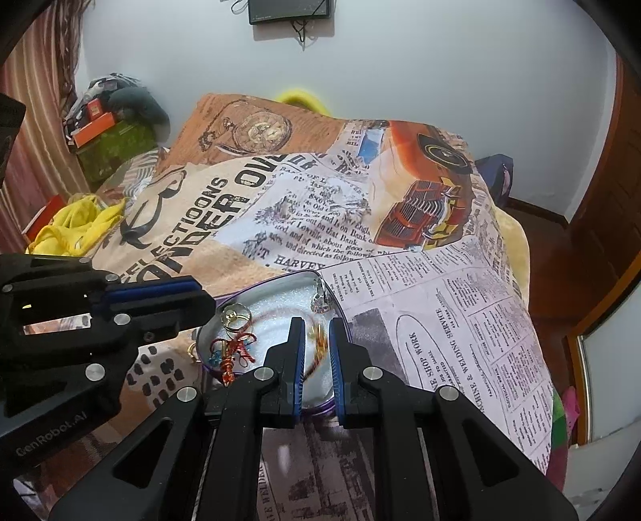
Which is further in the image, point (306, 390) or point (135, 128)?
point (135, 128)

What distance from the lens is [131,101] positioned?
3.051ft

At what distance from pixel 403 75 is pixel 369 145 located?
31.71 inches

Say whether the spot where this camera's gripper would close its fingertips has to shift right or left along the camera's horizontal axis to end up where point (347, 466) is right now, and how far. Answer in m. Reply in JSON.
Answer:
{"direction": "right", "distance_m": 0.019}

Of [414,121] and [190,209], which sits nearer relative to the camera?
[190,209]

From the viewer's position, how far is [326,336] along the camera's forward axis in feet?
0.507

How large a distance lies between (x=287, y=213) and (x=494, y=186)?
3.949 feet

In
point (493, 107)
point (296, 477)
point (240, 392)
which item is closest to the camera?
point (240, 392)

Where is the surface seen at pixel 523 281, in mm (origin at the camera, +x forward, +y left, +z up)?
(292, -342, -27)

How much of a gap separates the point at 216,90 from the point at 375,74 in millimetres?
880

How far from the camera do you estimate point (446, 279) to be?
7.80 inches

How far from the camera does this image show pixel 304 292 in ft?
0.598

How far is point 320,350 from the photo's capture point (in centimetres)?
14.6

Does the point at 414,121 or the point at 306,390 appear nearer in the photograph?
the point at 306,390

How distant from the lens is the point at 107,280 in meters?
0.090

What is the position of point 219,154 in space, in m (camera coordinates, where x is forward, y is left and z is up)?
(0.434, 0.185, 0.219)

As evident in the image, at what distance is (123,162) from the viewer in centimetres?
88.7

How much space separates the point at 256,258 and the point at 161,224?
5.36 inches

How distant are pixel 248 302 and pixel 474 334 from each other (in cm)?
17.7

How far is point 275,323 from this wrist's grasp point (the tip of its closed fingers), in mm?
46

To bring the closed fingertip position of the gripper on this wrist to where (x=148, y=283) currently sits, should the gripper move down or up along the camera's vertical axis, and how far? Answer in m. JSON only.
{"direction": "up", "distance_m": 0.028}

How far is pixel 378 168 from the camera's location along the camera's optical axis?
428 millimetres

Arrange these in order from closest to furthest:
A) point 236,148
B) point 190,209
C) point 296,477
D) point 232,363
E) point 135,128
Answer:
point 296,477, point 232,363, point 190,209, point 236,148, point 135,128

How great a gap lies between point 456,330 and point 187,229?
0.932ft

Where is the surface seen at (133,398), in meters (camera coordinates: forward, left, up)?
(0.129, 0.134, -0.100)

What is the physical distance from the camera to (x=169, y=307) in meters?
0.092

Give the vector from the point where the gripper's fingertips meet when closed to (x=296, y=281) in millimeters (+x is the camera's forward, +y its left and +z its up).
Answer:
(52, 13, 25)
